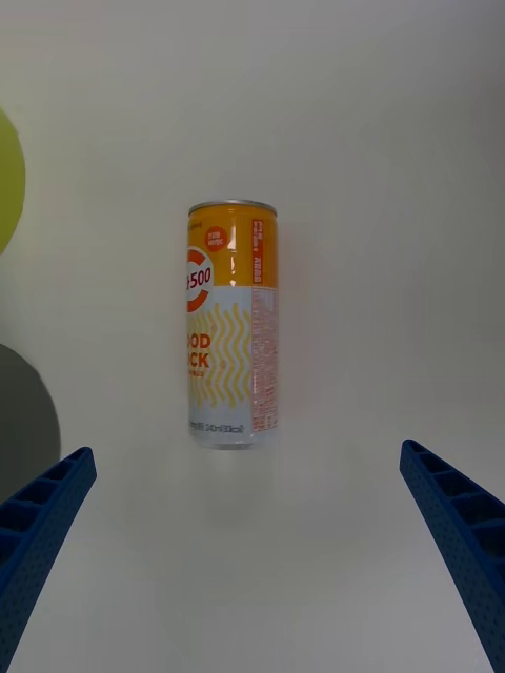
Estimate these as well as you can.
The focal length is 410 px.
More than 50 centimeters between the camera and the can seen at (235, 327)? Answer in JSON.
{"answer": false}
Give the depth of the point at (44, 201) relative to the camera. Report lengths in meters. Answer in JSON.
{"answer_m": 0.306}
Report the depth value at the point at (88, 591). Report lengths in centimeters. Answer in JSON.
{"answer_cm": 30.5}
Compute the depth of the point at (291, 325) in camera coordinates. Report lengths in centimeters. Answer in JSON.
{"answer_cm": 26.1}
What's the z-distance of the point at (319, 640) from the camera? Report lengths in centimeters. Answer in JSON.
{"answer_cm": 26.1}
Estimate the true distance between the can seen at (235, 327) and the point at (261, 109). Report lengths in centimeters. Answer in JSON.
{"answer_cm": 14.9}
